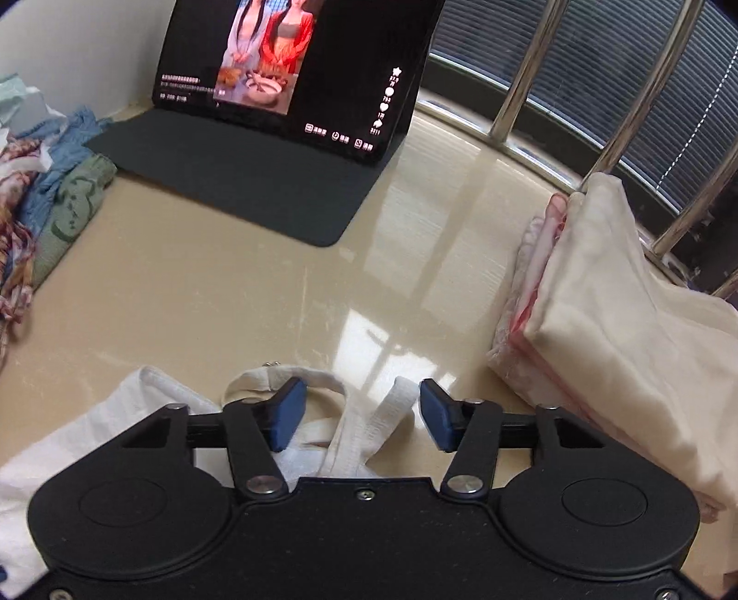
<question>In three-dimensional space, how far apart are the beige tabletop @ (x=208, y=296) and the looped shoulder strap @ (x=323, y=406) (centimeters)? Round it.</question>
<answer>around 9 cm</answer>
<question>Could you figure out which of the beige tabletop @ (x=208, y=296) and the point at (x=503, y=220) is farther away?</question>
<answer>the point at (x=503, y=220)</answer>
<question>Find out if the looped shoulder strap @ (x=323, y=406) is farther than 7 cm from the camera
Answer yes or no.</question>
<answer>yes</answer>
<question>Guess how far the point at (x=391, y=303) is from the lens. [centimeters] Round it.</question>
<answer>around 21 cm</answer>
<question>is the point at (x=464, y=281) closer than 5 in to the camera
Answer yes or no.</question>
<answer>no</answer>
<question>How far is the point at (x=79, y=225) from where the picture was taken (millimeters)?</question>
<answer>around 182 mm</answer>
